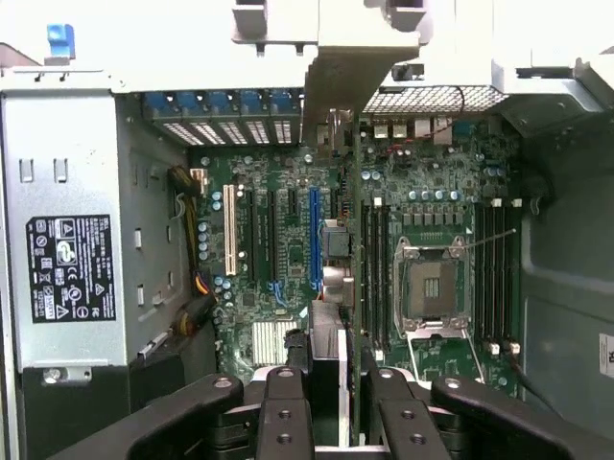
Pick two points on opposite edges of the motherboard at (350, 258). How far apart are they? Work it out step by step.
Physical size ≈ 31.7 cm
Endpoints: (199, 258), (518, 258)
Size in pixels = 518 - 199 = 319 px
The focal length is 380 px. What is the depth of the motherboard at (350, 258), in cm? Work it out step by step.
Depth = focal length * physical size / size in pixels = 380 * 31.7 / 319 = 37.8 cm
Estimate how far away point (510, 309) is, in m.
0.376
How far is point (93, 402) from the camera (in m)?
0.228
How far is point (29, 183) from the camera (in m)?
0.223
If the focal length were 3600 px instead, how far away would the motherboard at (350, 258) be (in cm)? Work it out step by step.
Depth = focal length * physical size / size in pixels = 3600 * 31.7 / 319 = 357.7 cm
